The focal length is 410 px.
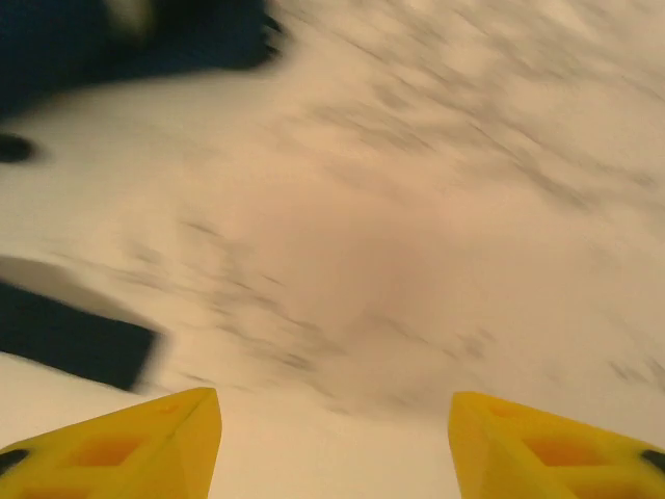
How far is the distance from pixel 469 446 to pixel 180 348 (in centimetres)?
12.3

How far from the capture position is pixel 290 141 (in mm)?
194

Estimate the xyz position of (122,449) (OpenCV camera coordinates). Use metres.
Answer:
(-0.038, 0.036, 0.072)

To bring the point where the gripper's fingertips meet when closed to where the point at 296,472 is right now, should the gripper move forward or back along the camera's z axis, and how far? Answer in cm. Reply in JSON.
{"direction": "forward", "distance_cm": 6.7}

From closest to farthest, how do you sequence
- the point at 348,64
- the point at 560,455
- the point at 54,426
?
the point at 560,455 → the point at 54,426 → the point at 348,64

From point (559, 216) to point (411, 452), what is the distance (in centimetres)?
13.8

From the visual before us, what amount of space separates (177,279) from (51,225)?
57mm

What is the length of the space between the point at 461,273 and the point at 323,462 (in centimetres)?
10.3

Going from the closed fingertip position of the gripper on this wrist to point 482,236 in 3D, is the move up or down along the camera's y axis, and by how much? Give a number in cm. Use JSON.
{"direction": "up", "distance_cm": 4.2}

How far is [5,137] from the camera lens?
0.17m

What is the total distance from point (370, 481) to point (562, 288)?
12.9 centimetres

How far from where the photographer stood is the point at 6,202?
16.9cm

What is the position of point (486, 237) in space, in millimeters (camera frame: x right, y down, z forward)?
(75, -6, 199)

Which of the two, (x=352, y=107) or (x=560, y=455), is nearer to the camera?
(x=560, y=455)

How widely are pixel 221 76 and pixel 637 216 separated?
0.23 m

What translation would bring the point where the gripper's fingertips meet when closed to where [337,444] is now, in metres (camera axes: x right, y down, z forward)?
(0.000, 0.044, 0.072)

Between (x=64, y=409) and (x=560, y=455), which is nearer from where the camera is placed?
(x=560, y=455)

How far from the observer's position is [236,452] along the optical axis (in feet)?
0.52

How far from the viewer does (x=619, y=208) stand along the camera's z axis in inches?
8.50

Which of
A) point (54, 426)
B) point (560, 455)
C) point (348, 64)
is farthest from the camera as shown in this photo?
point (348, 64)

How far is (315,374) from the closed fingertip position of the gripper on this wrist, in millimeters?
80

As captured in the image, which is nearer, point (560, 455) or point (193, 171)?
point (560, 455)

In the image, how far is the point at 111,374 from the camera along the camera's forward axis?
0.16 m

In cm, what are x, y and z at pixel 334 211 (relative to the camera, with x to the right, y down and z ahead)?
(0.0, -1.8, 18.9)

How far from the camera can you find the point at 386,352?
0.18 meters

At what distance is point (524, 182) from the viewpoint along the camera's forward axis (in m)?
0.21

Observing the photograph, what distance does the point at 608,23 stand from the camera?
24.6cm
